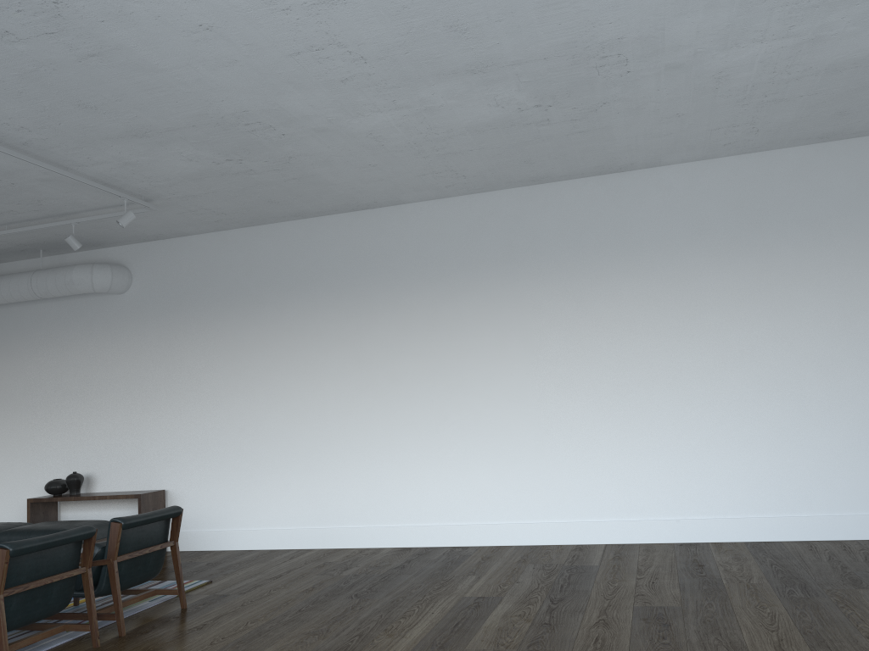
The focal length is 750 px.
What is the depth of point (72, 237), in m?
6.794
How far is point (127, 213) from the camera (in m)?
6.181
